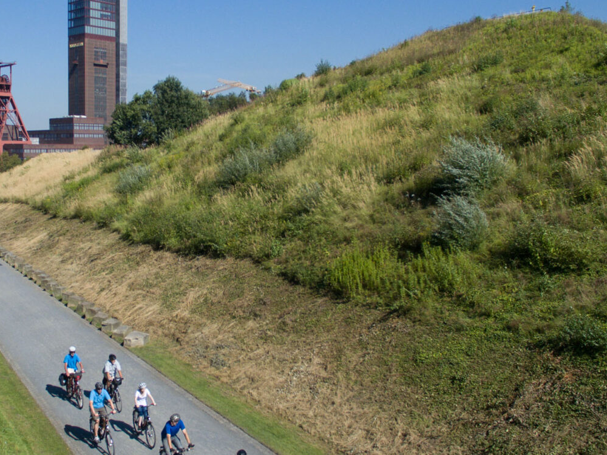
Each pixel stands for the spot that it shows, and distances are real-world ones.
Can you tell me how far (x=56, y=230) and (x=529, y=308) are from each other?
25227mm

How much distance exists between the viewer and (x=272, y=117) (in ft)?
93.4

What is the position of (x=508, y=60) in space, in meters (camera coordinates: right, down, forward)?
(7.81, -6.57, 24.20)

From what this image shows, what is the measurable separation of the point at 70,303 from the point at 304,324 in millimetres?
9479

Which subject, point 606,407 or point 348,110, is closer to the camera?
point 606,407

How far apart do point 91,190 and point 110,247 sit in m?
10.4

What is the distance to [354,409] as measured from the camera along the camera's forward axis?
1091 centimetres

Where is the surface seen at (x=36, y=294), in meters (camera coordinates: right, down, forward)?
(-10.16, 2.57, 19.98)

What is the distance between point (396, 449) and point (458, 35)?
26.6m

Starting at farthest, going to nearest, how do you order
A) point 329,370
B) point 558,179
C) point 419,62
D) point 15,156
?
point 15,156 → point 419,62 → point 558,179 → point 329,370

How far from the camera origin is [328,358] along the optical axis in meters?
12.3

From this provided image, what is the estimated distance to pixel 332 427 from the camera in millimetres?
10728

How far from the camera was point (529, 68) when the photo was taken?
22474mm

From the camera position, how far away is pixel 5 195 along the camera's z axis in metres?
43.2

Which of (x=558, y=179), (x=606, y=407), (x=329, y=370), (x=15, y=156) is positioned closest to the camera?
(x=606, y=407)

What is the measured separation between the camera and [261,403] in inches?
467

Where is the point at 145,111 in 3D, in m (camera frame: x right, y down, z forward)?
(-15.44, -11.39, 53.23)

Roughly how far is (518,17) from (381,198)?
19.0 meters

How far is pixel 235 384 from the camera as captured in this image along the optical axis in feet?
41.7

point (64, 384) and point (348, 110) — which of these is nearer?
point (64, 384)

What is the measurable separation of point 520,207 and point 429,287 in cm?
302

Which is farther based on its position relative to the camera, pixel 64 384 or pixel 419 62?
pixel 419 62

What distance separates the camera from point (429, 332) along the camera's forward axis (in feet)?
38.7
